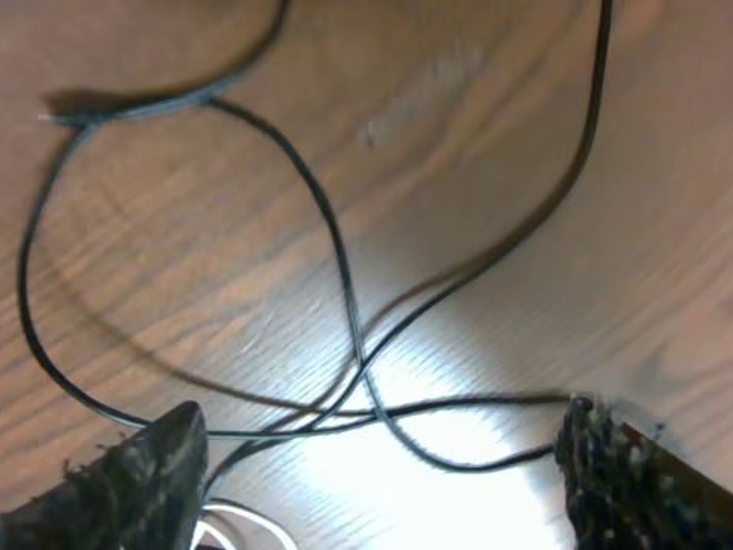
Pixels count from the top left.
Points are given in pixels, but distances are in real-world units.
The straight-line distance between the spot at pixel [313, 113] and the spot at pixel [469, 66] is 9.1 cm.
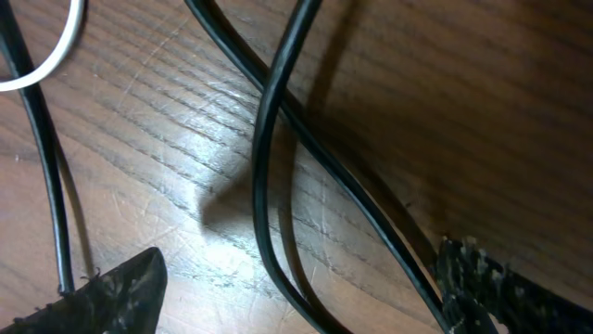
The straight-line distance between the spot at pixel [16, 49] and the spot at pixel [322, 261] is 12.5 cm.
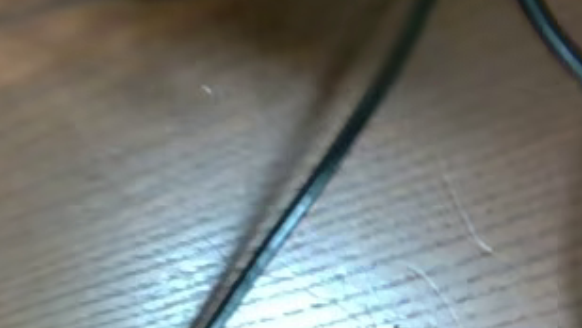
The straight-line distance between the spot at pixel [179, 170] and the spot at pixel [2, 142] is 4.9 cm.
